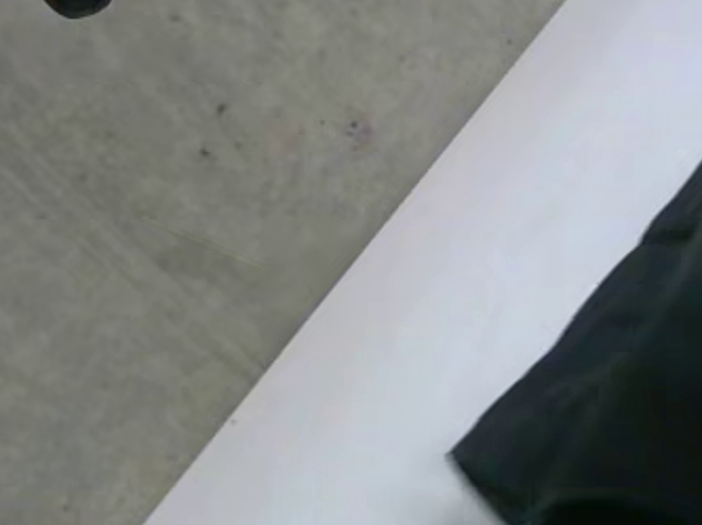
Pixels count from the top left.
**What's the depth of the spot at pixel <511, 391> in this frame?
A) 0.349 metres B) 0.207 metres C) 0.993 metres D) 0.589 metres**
A)

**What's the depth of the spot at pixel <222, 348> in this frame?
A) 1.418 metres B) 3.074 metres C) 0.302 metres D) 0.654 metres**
D)

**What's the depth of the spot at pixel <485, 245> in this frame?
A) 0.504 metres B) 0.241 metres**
A)

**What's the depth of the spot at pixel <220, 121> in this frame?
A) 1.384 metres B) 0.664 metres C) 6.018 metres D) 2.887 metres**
B)

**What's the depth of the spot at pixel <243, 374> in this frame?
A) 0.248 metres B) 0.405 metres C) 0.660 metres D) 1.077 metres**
C)

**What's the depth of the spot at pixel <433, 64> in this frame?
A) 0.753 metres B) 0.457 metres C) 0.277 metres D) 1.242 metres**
A)

